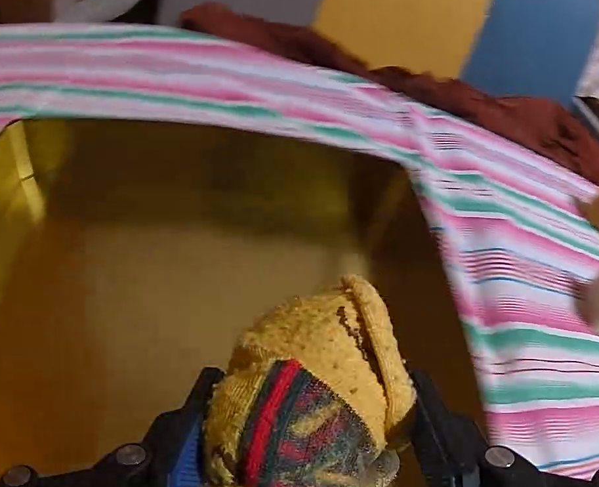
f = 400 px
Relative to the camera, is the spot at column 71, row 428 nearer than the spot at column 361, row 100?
yes
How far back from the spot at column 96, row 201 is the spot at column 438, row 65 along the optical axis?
Looks like 25 inches.
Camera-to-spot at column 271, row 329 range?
Roughly 4 inches from the viewpoint.
